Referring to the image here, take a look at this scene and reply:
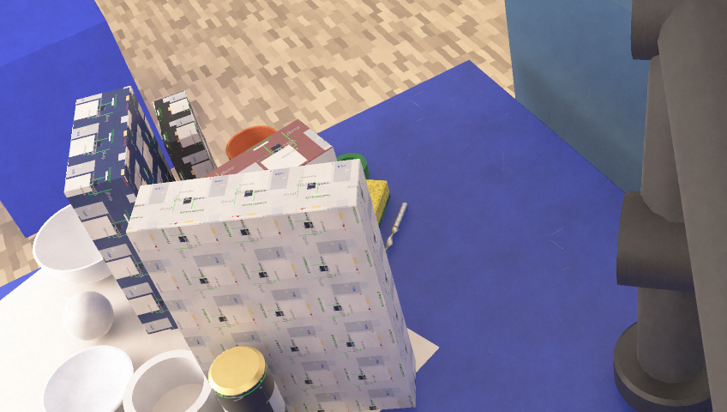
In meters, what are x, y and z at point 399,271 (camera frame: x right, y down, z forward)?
(0.041, 0.075, 1.044)

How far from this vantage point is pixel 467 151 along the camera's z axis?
1164 millimetres

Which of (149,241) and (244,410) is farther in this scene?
(244,410)

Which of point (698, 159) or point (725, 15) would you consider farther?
point (725, 15)

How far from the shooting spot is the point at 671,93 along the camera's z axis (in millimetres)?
636

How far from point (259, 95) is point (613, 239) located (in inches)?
78.17

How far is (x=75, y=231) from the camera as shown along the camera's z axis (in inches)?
46.13

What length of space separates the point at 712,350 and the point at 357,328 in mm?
378

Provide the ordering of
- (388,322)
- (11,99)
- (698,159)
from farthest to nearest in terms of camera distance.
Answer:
(11,99) → (388,322) → (698,159)

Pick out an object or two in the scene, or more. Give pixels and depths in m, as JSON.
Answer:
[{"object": "bowl", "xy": [88, 381], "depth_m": 1.016}]

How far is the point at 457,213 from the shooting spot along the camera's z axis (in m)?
1.091

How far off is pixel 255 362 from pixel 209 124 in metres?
2.063

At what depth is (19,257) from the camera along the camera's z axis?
255.2 cm

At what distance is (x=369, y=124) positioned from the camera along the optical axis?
1.242m

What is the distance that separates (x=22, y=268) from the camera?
2.519m

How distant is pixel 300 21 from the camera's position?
3128mm

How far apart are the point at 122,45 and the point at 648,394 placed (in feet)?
9.082

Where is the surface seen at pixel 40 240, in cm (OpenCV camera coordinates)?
(-39.9, 4.3, 113.4)
